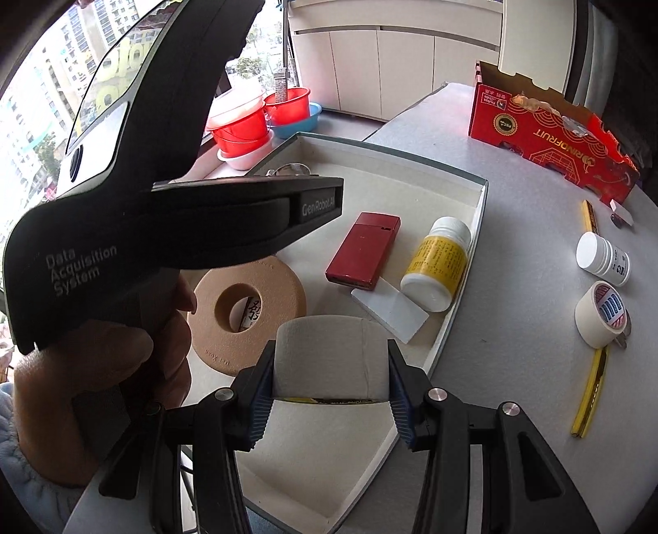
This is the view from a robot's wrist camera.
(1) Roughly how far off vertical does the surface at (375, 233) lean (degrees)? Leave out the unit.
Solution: 79
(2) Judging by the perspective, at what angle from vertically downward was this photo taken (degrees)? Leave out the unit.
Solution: 33
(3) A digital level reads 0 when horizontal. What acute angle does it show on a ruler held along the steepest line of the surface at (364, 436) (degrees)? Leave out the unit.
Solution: 1
